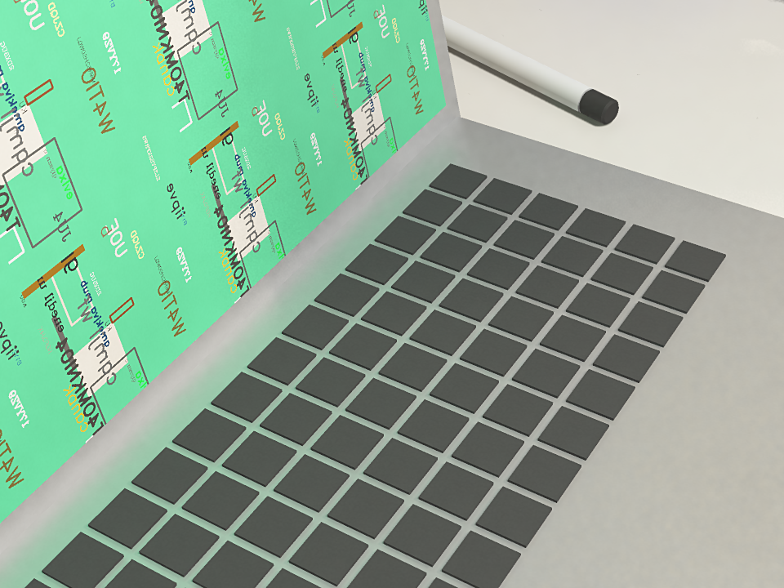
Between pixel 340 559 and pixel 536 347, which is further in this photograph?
pixel 536 347

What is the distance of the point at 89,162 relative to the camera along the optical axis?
1.247 feet

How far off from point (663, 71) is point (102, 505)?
12.69 inches

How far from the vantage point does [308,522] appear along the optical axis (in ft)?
1.256

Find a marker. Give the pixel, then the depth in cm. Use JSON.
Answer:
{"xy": [531, 73], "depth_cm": 57.0}

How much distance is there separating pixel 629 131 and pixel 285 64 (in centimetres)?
17.0

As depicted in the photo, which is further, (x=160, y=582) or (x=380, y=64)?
(x=380, y=64)

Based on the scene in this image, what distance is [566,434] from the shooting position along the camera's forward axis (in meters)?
0.406

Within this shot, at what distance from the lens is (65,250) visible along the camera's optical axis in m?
0.379

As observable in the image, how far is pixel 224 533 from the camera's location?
382mm

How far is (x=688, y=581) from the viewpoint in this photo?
36.4 cm

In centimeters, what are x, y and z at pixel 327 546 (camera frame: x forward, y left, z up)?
(37.6, 1.8, -7.1)

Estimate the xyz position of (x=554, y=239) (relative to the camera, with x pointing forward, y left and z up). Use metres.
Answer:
(0.479, -0.058, 0.019)

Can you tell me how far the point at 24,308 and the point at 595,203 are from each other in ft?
0.718

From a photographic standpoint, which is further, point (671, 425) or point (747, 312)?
point (747, 312)

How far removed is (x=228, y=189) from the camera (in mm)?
432

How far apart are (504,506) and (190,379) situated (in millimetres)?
112

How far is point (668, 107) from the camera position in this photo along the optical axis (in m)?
0.564
